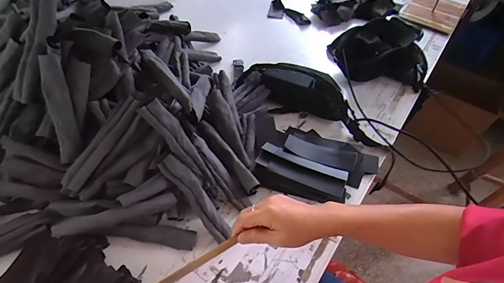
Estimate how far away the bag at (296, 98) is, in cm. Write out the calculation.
Endpoints: (236, 81), (379, 145)
True size ≈ 38.8 cm
Apparent size = √((379 − 236)² + (145 − 81)²) = 157 px
Focal length ≈ 310 px
Distance = focal length × true size / apparent size = 310 × 38.8 / 157 = 76.6 cm
